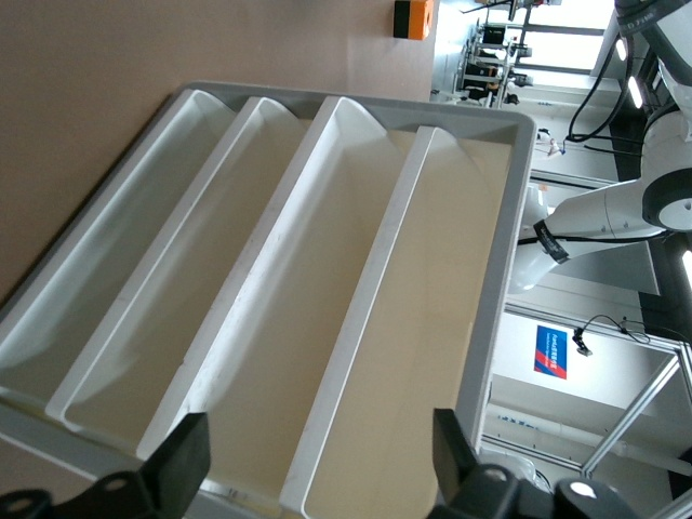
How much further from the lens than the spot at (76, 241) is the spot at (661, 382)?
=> 144.3 centimeters.
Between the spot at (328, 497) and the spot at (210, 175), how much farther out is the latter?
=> 8.9 centimeters.
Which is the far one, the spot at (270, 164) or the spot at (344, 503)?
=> The spot at (270, 164).
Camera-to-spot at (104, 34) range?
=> 28.2 centimeters.
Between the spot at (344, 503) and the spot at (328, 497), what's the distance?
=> 1.0 centimeters.
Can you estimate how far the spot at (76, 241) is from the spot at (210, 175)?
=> 9.9 centimeters.
